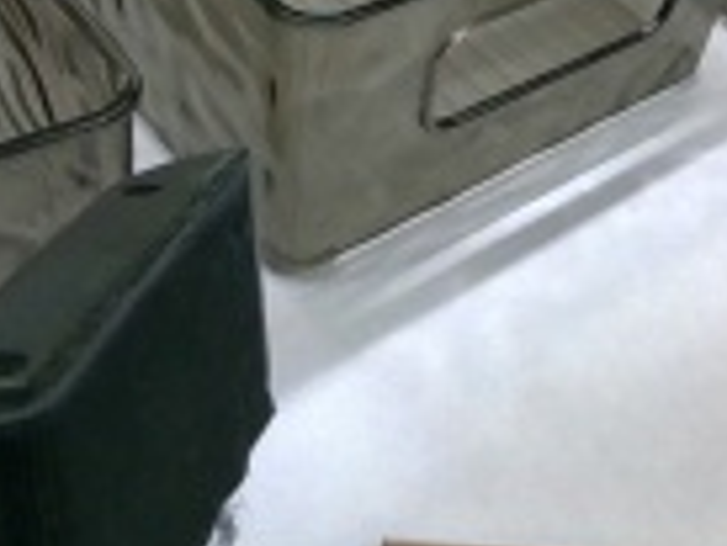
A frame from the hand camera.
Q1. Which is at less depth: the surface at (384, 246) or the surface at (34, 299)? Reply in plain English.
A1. Of the two, the surface at (384, 246) and the surface at (34, 299), the one nearest the camera is the surface at (34, 299).

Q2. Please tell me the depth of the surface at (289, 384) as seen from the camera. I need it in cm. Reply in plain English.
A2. Measured from the camera, the surface at (289, 384) is 25.6 centimetres away.

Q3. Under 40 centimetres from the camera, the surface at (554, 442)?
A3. Yes

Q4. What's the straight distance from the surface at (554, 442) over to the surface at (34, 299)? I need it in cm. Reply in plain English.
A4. The actual distance between the surface at (554, 442) and the surface at (34, 299) is close to 18.4 centimetres.

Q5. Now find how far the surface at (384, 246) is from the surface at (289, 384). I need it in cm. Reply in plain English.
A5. Measured in 3D, the distance from the surface at (289, 384) to the surface at (384, 246) is 4.5 centimetres.

